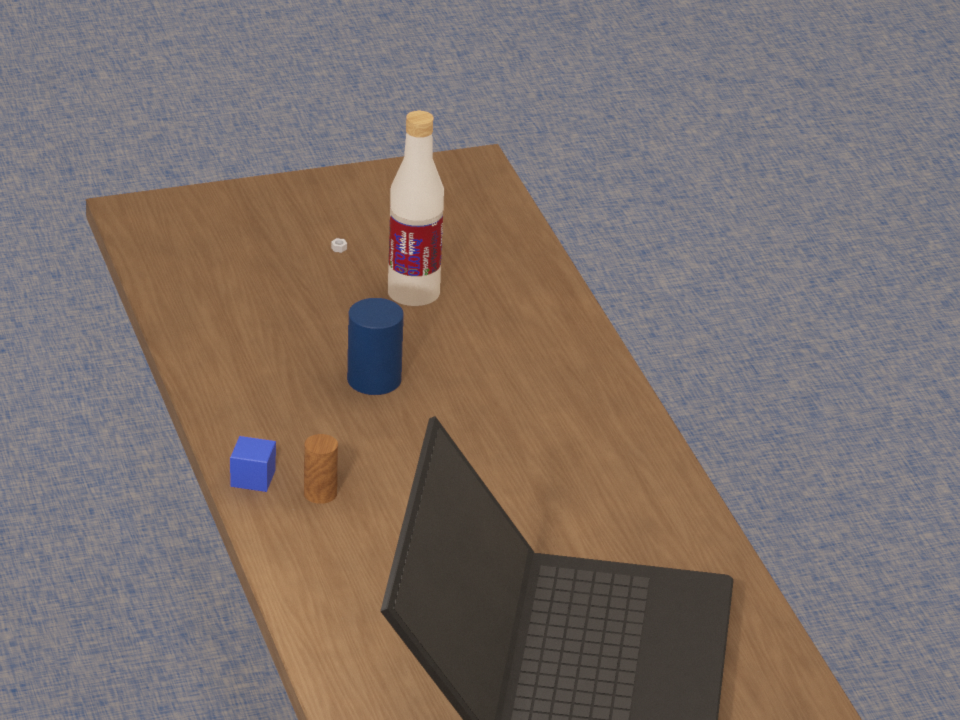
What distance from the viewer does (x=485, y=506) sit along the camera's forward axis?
10.785 feet

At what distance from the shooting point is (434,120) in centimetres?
548.9

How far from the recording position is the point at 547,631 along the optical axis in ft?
10.64

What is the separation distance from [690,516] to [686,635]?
21.2cm

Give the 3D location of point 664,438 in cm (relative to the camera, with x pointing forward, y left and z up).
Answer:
(354.0, -20.0, -8.5)

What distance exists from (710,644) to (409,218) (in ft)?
2.26

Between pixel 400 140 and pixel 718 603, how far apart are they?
7.402 ft

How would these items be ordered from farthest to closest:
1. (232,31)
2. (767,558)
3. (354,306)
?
1. (232,31)
2. (767,558)
3. (354,306)

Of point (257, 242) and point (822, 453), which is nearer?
point (257, 242)

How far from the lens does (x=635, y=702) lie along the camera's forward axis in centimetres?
315.9

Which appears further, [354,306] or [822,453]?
[822,453]

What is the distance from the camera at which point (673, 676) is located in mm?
3194

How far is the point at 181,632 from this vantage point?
14.296 feet

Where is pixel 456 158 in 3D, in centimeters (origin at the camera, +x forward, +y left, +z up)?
(400.5, 2.9, 24.7)

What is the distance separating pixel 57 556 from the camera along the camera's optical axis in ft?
14.70

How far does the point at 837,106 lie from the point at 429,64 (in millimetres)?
704

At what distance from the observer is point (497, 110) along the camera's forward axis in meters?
5.53
